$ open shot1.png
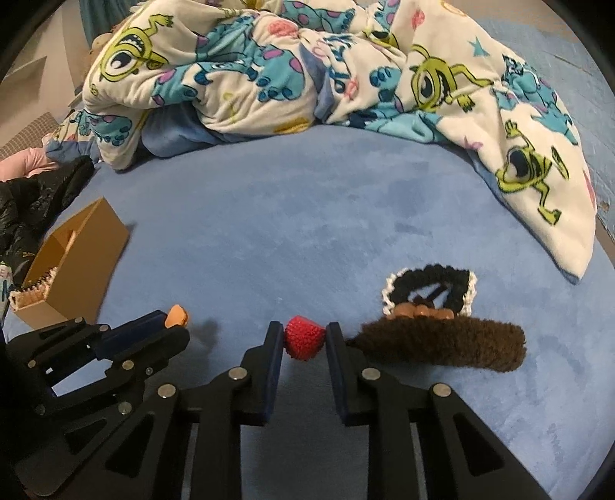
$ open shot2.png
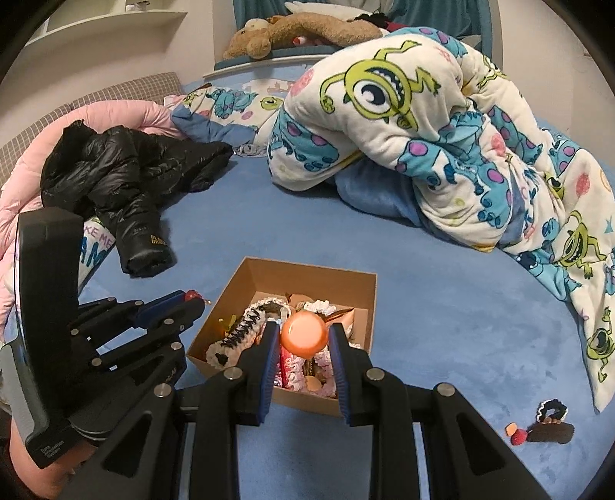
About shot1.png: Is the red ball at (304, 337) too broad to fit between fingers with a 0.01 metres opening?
Yep.
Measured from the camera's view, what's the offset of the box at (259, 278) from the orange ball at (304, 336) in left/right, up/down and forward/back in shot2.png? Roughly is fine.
0.07 metres to the left / 0.02 metres up / 0.26 metres forward.
